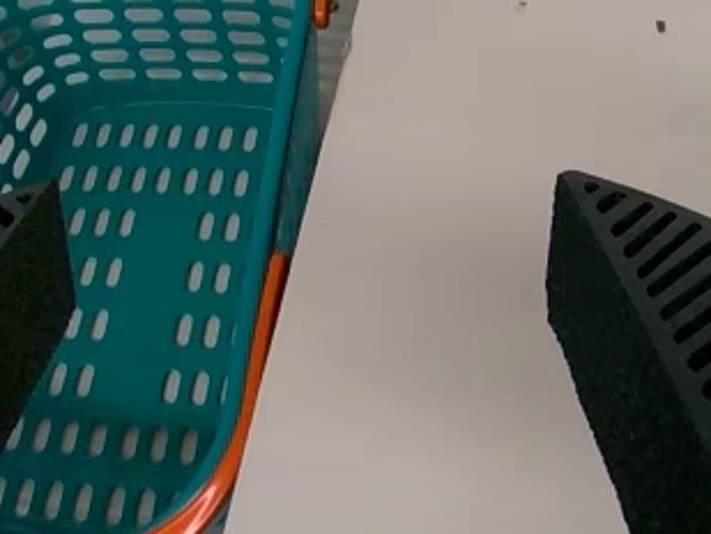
(1) How far does the spot at pixel (373,346) lie from the point of view of this shot?
A: 63 centimetres
B: 16 centimetres
C: 126 centimetres
D: 32 centimetres
Solution: D
(2) How far does the spot at pixel (376,54) lie from the point of view of this shot?
A: 23 centimetres
B: 37 centimetres
Solution: B
(3) How far does the spot at pixel (3,224) lie from the point of view of this shot?
A: 12 centimetres
B: 4 centimetres
C: 6 centimetres
Solution: A
(4) How far does the spot at pixel (380,229) lie from the point of view of this shot?
A: 23 centimetres
B: 50 centimetres
C: 34 centimetres
Solution: C
(5) How far does the spot at pixel (394,364) lie from the point of view of this shot?
A: 15 centimetres
B: 3 centimetres
C: 31 centimetres
D: 7 centimetres
Solution: C
(6) How far does the spot at pixel (656,357) lie from the point of view of this shot?
A: 5 centimetres
B: 9 centimetres
Solution: B
(7) More than 20 centimetres between the camera and the spot at pixel (334,240)?
A: No
B: Yes
Solution: B
(8) Kindly provide the distance between the spot at pixel (376,54) and the spot at pixel (656,357).
A: 30 centimetres
B: 14 centimetres
C: 7 centimetres
Solution: A
